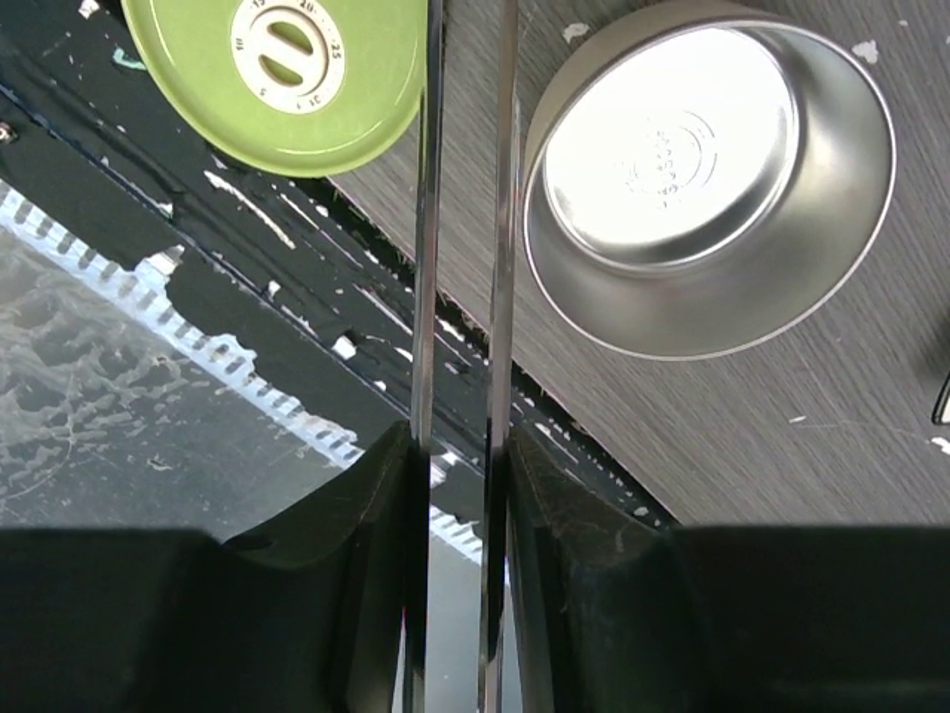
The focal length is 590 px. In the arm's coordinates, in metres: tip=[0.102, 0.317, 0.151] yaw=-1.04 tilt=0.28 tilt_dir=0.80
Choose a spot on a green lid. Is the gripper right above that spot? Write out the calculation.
Green lid: pixel (302, 88)
Going straight down, the gripper lands at: (485, 225)
Offset right in the image ≈ -0.071 m
Offset up in the image ≈ 0.059 m
Image right, in the arm's axes = (cos(yaw), sin(yaw)) = (cos(-1.04), sin(-1.04)) = (0.506, -0.862)
Image up, in the arm's axes = (-sin(yaw), cos(yaw)) = (0.862, 0.506)
Move = offset right * image right + offset up * image up = -0.071 * (0.506, -0.862) + 0.059 * (0.862, 0.506) = (0.015, 0.091) m
Goal = tip + move = (0.102, 0.317) + (0.015, 0.091) = (0.117, 0.408) m
Distance to move = sqrt(0.015^2 + 0.091^2) = 0.092 m
Lined up (within 0.02 m)? 0.092 >= 0.02, so no
